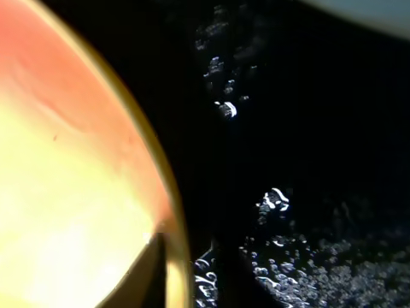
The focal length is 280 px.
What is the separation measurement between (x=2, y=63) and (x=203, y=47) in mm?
70

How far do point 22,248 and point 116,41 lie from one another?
0.349 feet

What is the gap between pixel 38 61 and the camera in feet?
0.265

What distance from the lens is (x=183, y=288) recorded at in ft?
0.325

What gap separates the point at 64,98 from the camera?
0.084 metres

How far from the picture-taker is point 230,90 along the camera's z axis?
71mm

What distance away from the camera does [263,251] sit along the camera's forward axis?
9.1 centimetres

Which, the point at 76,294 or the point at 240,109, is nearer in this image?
the point at 240,109

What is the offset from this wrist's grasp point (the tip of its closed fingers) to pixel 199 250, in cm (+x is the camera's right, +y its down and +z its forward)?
(0.6, 0.0, 0.3)

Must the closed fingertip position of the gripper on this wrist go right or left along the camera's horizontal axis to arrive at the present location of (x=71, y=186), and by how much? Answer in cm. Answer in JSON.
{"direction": "left", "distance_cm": 4.0}

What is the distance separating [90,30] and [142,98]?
0.023 metres

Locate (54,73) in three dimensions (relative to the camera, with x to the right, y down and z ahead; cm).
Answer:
(-4.6, -2.5, 8.1)

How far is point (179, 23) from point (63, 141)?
0.185 feet

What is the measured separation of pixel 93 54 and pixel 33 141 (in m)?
0.043

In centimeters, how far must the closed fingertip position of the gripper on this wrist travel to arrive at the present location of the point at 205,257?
1.0

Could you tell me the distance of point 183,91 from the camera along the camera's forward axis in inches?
2.94

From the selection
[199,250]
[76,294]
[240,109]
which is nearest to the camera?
[240,109]

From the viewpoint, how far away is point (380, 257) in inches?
3.11

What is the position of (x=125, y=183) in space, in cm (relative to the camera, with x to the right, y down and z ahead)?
(-2.7, 1.0, 9.0)

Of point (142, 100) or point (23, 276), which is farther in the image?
point (23, 276)

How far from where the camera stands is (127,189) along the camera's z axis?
3.57 inches

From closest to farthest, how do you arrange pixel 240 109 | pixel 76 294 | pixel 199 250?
pixel 240 109, pixel 199 250, pixel 76 294

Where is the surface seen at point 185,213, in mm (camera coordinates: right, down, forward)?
(-6, 19, 91)

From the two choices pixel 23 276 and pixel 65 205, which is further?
pixel 23 276

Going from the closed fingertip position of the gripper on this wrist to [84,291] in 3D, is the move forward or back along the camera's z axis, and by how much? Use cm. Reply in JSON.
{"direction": "forward", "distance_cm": 2.3}

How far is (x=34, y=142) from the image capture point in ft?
0.314

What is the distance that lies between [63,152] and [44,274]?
68 millimetres
